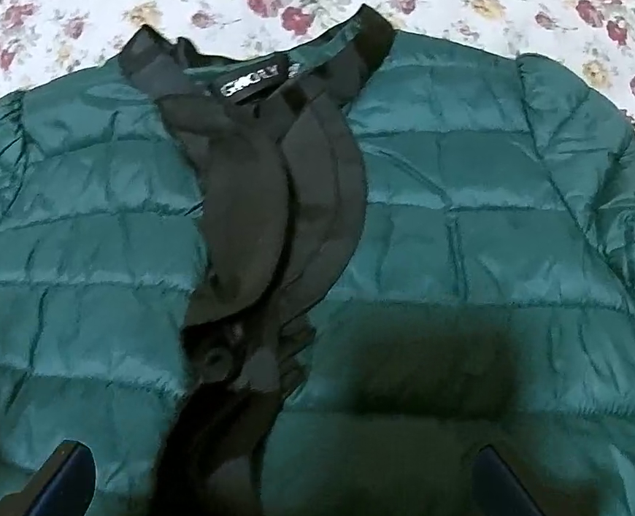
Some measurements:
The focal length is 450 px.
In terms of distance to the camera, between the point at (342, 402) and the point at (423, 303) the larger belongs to the point at (423, 303).
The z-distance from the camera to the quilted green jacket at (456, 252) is 201 millimetres.
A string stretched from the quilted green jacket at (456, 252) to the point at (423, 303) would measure 32 millimetres.
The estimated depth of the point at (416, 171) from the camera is 227 millimetres.
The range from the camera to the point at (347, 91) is 250 millimetres.
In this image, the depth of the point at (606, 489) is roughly 123 millimetres.
